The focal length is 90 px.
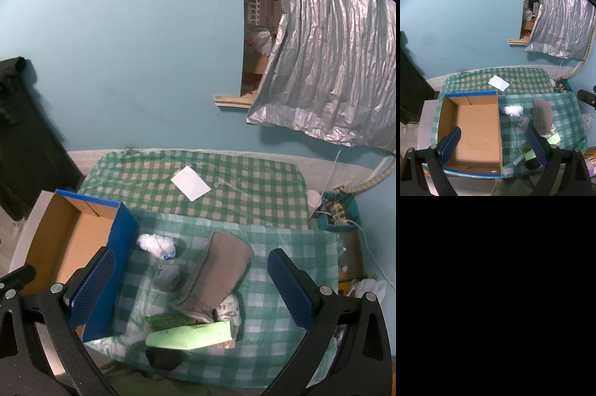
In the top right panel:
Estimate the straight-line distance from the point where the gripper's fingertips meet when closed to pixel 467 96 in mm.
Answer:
274

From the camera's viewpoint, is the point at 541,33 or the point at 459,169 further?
the point at 541,33

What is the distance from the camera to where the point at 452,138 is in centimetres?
8.4

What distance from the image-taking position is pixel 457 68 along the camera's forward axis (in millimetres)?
891

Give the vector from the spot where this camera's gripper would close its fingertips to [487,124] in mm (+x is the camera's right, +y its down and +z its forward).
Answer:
(-39, 76, 268)

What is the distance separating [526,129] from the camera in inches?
14.22

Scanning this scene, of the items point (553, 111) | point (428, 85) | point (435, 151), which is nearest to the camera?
point (435, 151)

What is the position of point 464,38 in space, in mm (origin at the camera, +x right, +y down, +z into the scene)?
(-267, -487, 607)

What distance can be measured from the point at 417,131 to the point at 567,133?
5.884 feet

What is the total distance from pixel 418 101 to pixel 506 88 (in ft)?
3.196

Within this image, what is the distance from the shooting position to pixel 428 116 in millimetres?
407

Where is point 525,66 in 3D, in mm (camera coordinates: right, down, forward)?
(320, -364, 989)

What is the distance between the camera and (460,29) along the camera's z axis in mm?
522

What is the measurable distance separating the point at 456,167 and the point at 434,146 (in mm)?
321

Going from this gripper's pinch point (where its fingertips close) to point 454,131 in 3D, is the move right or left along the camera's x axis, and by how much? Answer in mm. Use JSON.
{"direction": "left", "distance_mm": 44}

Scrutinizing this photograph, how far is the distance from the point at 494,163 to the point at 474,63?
34.18 inches

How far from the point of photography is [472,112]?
16.72 inches

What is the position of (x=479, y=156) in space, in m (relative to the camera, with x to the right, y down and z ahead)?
(-0.075, 0.243, 0.327)

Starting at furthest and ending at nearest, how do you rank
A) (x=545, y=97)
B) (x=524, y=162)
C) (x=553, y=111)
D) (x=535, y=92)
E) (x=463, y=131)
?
1. (x=535, y=92)
2. (x=545, y=97)
3. (x=553, y=111)
4. (x=463, y=131)
5. (x=524, y=162)

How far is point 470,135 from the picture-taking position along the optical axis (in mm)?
369

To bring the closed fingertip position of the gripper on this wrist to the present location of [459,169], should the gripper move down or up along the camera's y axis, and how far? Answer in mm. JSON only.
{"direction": "down", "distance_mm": 217}

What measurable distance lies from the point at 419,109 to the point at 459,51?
0.766 meters

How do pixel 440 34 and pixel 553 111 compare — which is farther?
pixel 440 34

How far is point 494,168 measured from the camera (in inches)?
11.68

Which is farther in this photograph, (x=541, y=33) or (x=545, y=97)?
(x=541, y=33)

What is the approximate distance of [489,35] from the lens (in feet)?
2.048

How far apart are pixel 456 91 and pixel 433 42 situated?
54.6 cm
